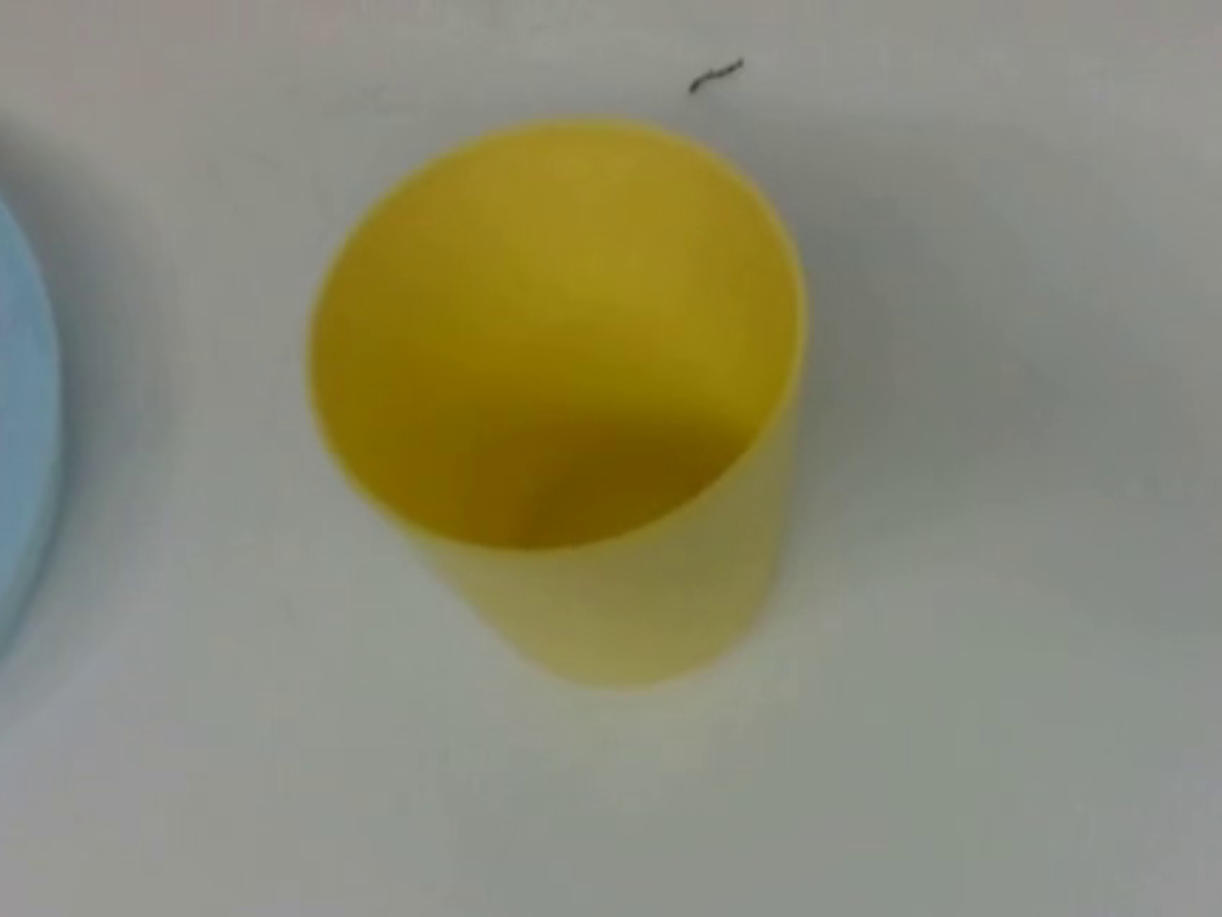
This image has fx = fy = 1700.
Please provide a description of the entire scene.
A yellow cup stands open side up on a plain, pale surface, and soft shadows fall around it. Part of a light blue object with a curved edge is visible at the left side, and a small dark mark lies near the top.
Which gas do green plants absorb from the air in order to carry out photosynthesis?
Green plants absorb carbon dioxide for photosynthesis.
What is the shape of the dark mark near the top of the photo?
The dark mark is a short, slightly wavy line.
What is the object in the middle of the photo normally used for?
It is normally used for holding a beverage so that a person may drink it.
